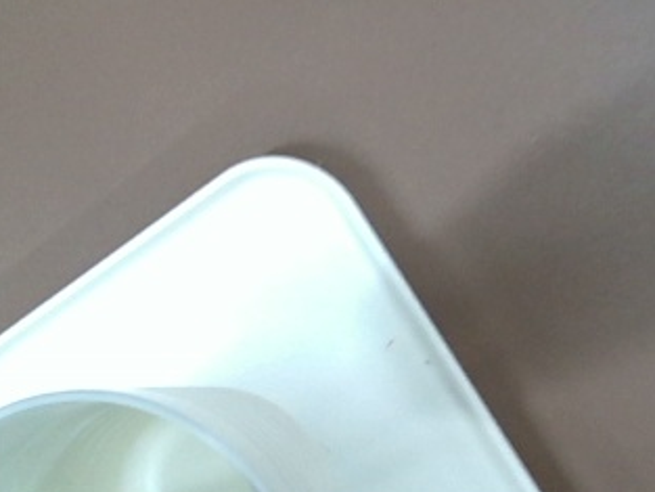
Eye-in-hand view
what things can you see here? a white tray, a round whitish container like a cup or bowl, and a brown surface.
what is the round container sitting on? it looks to be on the white tray.
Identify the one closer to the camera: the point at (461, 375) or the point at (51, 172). the point at (461, 375)
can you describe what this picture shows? it's a slightly blurry close-up of the rounded corner of a white tray on a plain brown surface, with part of a round, pale container at the bottom left.
